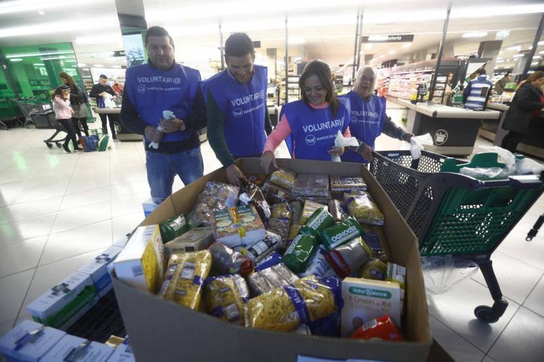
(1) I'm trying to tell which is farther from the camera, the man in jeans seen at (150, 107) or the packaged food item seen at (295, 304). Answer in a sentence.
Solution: Of the two, the man in jeans seen at (150, 107) and the packaged food item seen at (295, 304), the farther is the man in jeans.
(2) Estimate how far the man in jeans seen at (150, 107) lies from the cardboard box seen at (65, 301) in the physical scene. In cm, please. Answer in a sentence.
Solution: The vector from the cardboard box seen at (65, 301) to the man in jeans seen at (150, 107) has a length of 112.9 cm.
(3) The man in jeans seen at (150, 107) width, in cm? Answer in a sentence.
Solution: The man in jeans seen at (150, 107) is roughly 50.6 cm across.
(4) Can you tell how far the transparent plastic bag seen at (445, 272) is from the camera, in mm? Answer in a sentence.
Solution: The z-distance from the camera to the transparent plastic bag seen at (445, 272) is 1399 mm.
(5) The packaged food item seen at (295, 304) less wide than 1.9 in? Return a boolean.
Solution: False
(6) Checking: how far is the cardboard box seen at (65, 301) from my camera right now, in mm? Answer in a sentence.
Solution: The cardboard box seen at (65, 301) lies at roughly 1229 mm from the camera.
